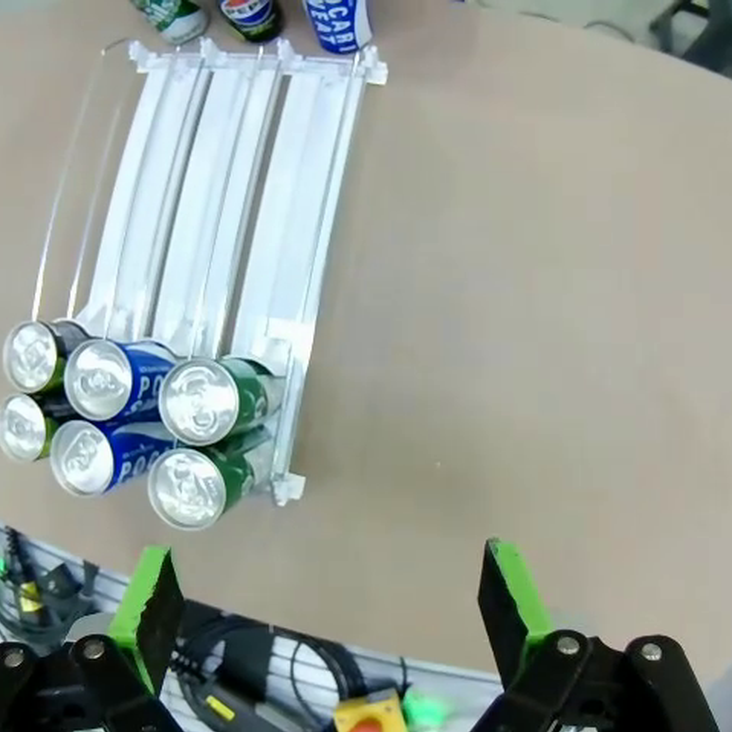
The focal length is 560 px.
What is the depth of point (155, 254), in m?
0.462
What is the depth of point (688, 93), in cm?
39.5
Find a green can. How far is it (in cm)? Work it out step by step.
Pixel: (214, 401)
Endpoints: (222, 359), (222, 439)
Apparent size = 439 - 359 = 80 px
Actual size ~ 4.7 cm
Distance from the camera = focal length * actual size / apparent size = 560 * 4.7 / 80 = 32.9 cm
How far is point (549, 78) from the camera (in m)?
0.414
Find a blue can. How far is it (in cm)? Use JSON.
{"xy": [340, 22], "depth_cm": 38.2}
